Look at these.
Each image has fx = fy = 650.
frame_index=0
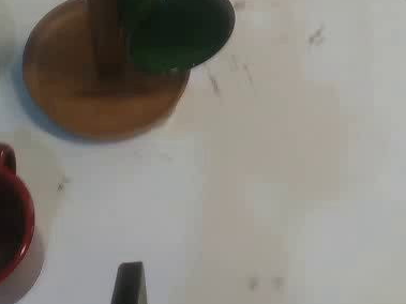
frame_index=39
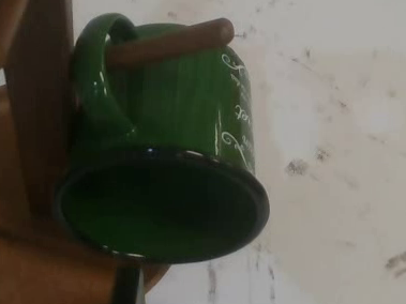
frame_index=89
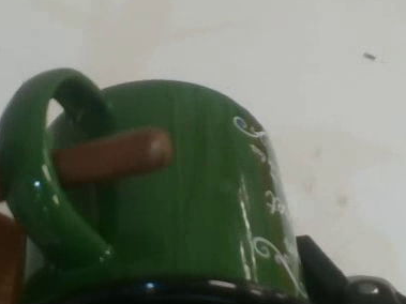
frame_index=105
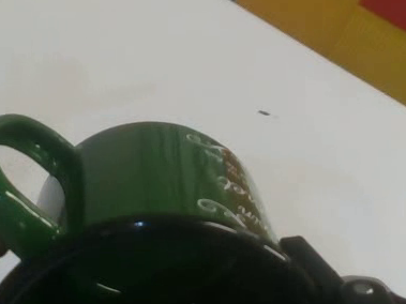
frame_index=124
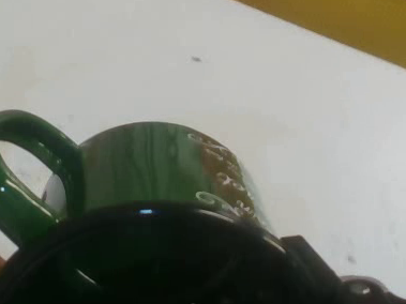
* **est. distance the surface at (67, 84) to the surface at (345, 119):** 23.8 cm
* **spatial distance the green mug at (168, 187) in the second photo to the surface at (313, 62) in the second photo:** 17.3 cm
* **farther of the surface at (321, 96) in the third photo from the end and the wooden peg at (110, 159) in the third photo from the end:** The surface at (321, 96) in the third photo from the end
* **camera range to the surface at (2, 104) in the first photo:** 56.6 cm
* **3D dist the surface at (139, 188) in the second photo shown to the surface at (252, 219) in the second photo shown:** 6.4 cm
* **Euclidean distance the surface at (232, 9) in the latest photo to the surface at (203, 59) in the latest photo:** 7.9 cm
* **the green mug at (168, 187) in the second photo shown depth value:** 31.0 cm
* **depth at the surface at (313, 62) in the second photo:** 43.6 cm
